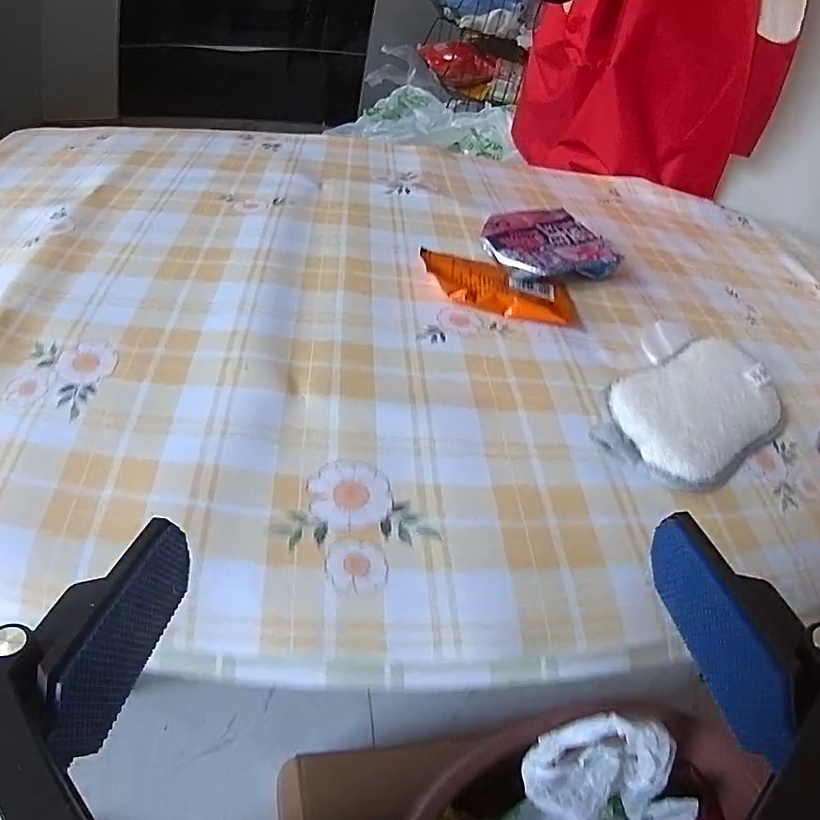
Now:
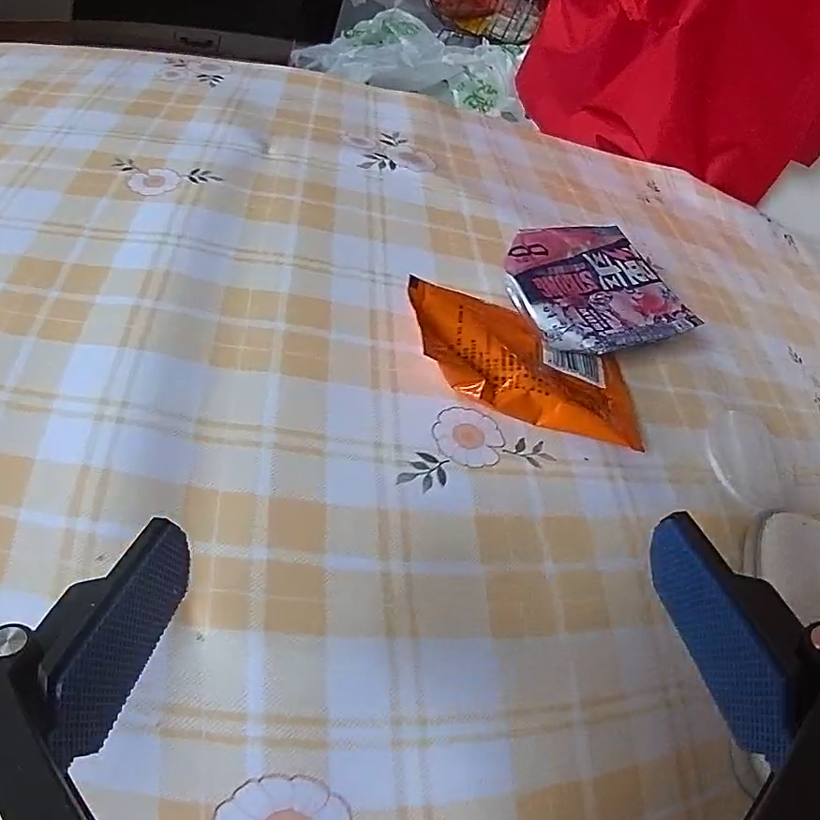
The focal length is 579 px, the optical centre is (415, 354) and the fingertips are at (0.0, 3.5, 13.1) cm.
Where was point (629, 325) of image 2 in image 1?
[566, 260]
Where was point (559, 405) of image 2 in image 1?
[519, 304]
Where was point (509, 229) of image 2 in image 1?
[490, 222]
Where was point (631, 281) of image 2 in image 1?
[573, 240]
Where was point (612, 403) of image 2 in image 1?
[558, 305]
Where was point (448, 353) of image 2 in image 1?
[444, 279]
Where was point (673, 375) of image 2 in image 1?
[611, 297]
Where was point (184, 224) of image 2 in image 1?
[274, 228]
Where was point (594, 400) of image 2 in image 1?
[544, 303]
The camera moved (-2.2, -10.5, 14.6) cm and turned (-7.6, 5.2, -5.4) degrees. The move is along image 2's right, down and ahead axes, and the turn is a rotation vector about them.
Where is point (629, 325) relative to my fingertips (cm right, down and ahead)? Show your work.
Same point in image 1: (566, 260)
Lens distortion: small
Corrected for the turn = (566, 260) rotated by (7.6, -5.2, 5.4) degrees = (526, 194)
Disparity in y = 194 - 325 = -131 px
Pixels from centre = 194 - 354 = -160 px
Depth = (focal length · move down - pixels from centre · move ahead) / disparity = (579 · (-10.5) - (-160) · 14.6) / (-131) = (-6079.5 - (-2336)) / (-131) = -3743.5 / (-131) = 28.6 cm
Right of the camera ≈ 11.0 cm
Down from the camera ≈ -1.5 cm
From the fingertips = (right, down, depth) - fingertips = (11.0, -1.5, 28.6) - (0.0, 3.5, 13.1) = (11.0, -5.0, 15.5) cm
Between the fingers? no
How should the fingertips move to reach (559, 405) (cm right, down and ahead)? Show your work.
Same point in image 1: (519, 304)
Lens distortion: small
Corrected for the turn = (519, 304) rotated by (7.6, -5.2, 5.4) degrees = (475, 234)
Disparity in y = 234 - 405 = -171 px
Pixels from centre = 234 - 354 = -120 px
Depth = (focal length · move down - pixels from centre · move ahead) / disparity = (579 · (-10.5) - (-120) · 14.6) / (-171) = (-6079.5 - (-1752)) / (-171) = -4327.5 / (-171) = 25.3 cm
Right of the camera ≈ 6.5 cm
Down from the camera ≈ 2.3 cm
From the fingertips = (right, down, depth) - fingertips = (6.5, 2.3, 25.3) - (0.0, 3.5, 13.1) = (6.5, -1.2, 12.2) cm
Between the fingers? no
